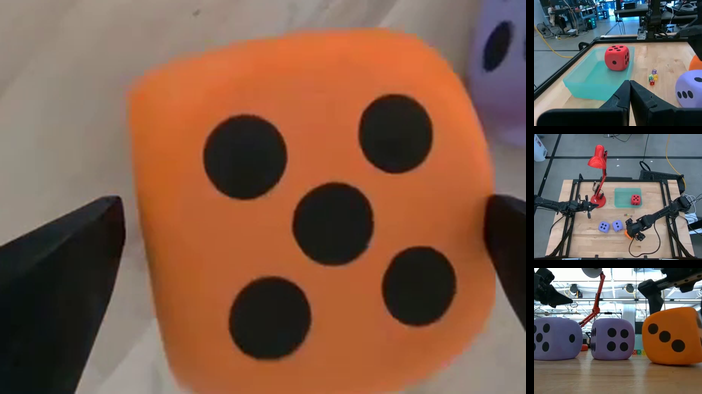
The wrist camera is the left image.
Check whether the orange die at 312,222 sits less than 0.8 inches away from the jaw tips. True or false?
true
